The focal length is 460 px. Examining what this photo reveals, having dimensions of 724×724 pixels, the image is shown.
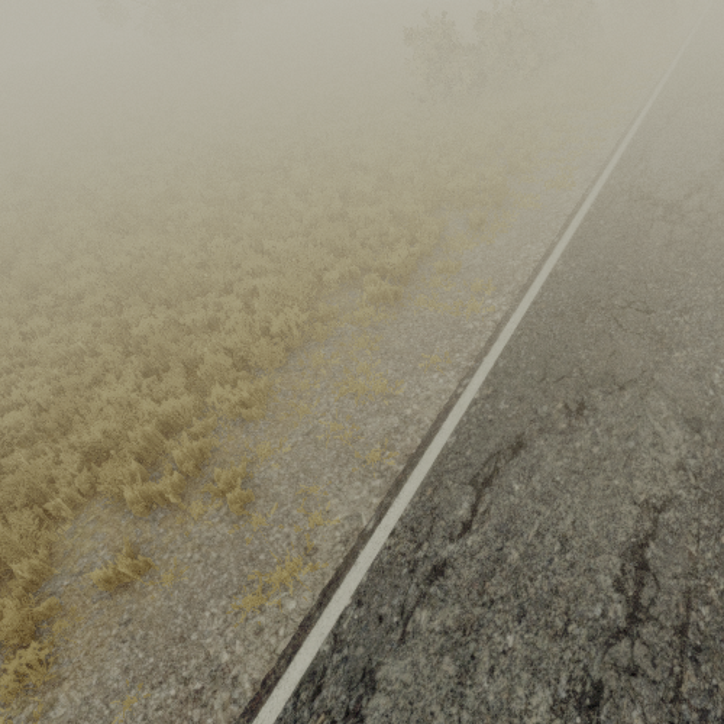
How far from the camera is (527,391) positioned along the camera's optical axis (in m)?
6.37

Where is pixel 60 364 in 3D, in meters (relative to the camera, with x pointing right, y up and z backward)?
(-5.53, -0.07, -8.71)

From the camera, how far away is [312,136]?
1714cm

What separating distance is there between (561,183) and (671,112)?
246 inches

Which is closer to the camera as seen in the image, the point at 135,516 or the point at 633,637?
the point at 633,637

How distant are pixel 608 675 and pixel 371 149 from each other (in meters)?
14.6

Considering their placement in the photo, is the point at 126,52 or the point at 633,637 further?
the point at 126,52

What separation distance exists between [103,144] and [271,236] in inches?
470

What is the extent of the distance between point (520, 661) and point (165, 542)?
4123 mm

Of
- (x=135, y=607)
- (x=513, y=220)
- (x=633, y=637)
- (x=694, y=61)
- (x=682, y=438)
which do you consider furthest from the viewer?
(x=694, y=61)

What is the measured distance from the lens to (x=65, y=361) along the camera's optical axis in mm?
8890

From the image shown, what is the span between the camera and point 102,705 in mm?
4275

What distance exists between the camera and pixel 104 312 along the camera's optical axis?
378 inches

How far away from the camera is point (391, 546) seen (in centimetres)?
493

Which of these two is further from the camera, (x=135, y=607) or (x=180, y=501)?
(x=180, y=501)

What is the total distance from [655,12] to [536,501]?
31.1 metres

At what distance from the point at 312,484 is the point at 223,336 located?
367 centimetres

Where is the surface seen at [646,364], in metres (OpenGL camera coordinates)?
(4.01, -0.05, -6.40)

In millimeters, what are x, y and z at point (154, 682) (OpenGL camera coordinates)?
(-2006, -3113, -4368)

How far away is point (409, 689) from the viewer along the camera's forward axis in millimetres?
3853

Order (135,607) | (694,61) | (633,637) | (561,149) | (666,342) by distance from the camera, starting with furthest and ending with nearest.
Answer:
(694,61) → (561,149) → (666,342) → (135,607) → (633,637)
